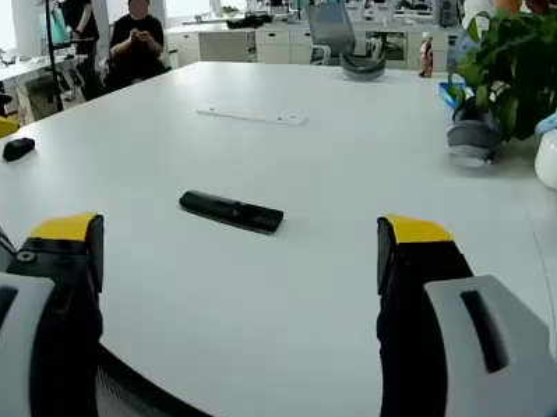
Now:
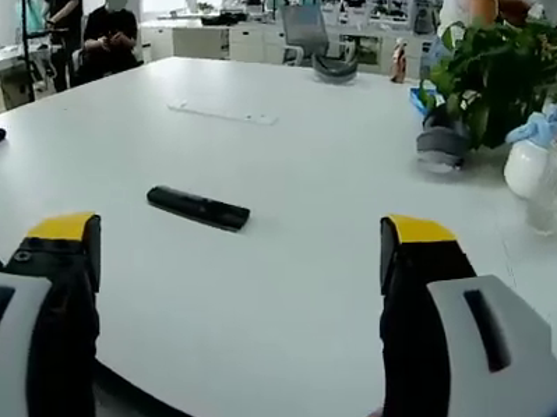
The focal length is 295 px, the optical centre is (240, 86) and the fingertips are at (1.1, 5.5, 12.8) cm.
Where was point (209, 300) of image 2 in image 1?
[240, 303]
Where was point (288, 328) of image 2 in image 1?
[318, 330]
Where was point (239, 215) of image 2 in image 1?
[272, 217]
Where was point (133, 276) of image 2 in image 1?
[158, 278]
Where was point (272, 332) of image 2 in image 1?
[303, 335]
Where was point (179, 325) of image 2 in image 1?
[207, 328]
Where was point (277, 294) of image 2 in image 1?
[308, 297]
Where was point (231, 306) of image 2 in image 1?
[261, 309]
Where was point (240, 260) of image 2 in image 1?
[271, 262]
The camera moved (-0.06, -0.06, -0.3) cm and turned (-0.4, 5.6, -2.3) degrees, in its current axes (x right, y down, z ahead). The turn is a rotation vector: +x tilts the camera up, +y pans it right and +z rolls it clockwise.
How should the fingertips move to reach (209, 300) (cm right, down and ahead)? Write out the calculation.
Match in image 1: (240, 303)
Lens distortion: too large to triangulate
Estimated depth ≈ 24.0 cm
Right of the camera ≈ -3.2 cm
Down from the camera ≈ 21.7 cm
From the fingertips = (right, down, depth) - fingertips = (-3.2, 21.7, 24.0) - (1.1, 5.5, 12.8) = (-4.3, 16.2, 11.2) cm
Between the fingers? no
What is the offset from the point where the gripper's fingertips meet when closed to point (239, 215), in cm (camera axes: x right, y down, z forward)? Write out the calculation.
Match in image 1: (272, 217)
Lens distortion: small
Without the rotation = (272, 217) rotated by (0.4, -5.6, 2.3) degrees = (238, 214)
Shift in x = 238 - 239 = -1 px, too small to triangulate
Estimated depth ≈ 35.7 cm
Right of the camera ≈ -0.2 cm
Down from the camera ≈ 16.8 cm
From the fingertips = (right, down, depth) - fingertips = (-0.2, 16.8, 35.7) - (1.1, 5.5, 12.8) = (-1.3, 11.3, 22.9) cm
Between the fingers? no
